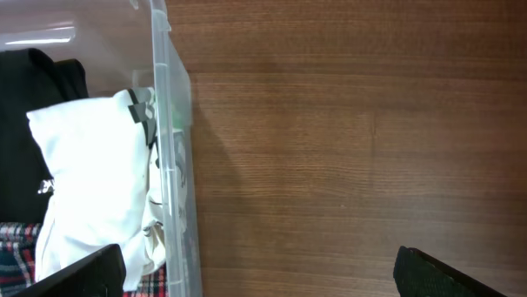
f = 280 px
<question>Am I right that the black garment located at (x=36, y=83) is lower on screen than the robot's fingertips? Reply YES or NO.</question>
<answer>NO.</answer>
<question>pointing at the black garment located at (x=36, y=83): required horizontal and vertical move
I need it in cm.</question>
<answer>Left 22.3 cm; up 2.3 cm.</answer>
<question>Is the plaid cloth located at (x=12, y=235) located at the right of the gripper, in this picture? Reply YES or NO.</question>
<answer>NO.</answer>
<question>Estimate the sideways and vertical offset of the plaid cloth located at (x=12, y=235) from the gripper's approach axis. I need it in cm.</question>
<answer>Left 23.9 cm; down 10.6 cm.</answer>
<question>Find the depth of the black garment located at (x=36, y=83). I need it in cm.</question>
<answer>27.0 cm.</answer>
